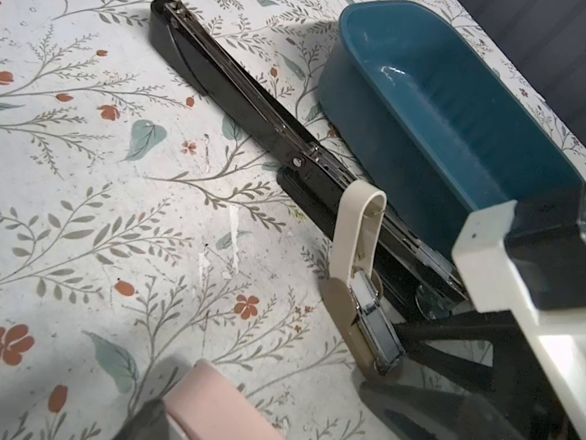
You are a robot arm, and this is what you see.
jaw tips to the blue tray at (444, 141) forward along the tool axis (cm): 30.4
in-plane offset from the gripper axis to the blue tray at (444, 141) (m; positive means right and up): [0.135, -0.039]
